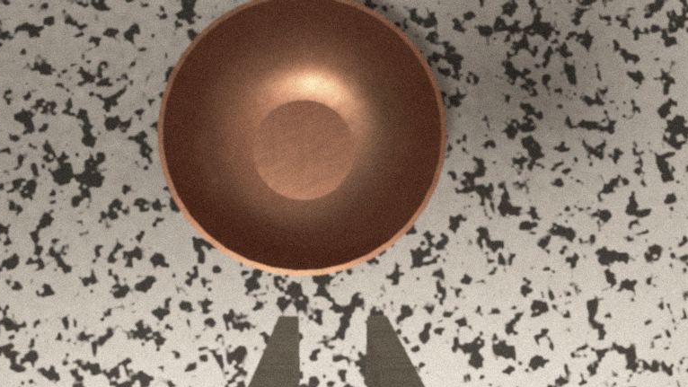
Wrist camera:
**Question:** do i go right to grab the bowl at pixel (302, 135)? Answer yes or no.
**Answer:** No.

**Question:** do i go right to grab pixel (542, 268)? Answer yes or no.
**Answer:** Yes.

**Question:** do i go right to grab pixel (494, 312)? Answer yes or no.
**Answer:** Yes.

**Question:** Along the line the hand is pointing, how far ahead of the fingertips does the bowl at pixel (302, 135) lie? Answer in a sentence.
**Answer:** For the fingertips to be even with the bowl at pixel (302, 135), the arm must advance 282mm.

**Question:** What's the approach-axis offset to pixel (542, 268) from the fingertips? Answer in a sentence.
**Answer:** Moving straight along its axis, the tool tip reaches the level of pixel (542, 268) after 251mm.

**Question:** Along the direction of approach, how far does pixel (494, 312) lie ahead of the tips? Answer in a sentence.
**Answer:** In the gripper's forward direction, the gap from the tips to pixel (494, 312) measures 239mm.

